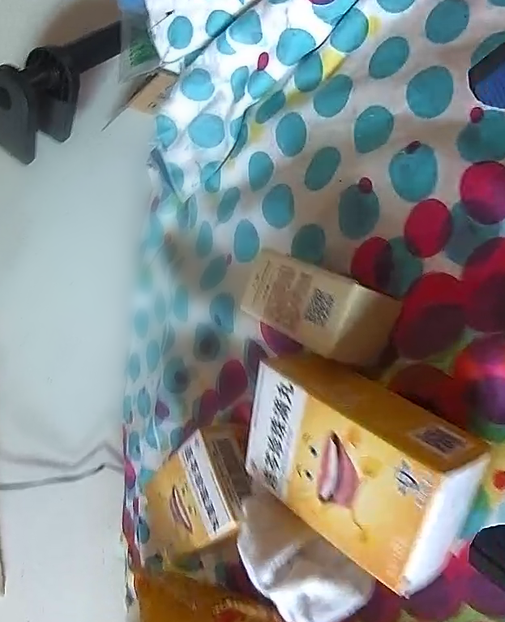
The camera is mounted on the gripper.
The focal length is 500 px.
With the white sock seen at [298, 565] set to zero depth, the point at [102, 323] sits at 0.235 m.
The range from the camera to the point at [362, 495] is 0.149 m.
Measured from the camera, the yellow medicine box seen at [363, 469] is 0.147 m away.
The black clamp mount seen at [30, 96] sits 0.294 m from the camera.
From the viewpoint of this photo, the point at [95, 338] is 0.408 m away.
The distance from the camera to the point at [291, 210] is 0.248 m.
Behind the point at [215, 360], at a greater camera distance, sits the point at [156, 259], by 0.082 m.
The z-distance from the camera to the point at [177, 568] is 0.262 m.
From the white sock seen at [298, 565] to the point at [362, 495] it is 0.052 m.
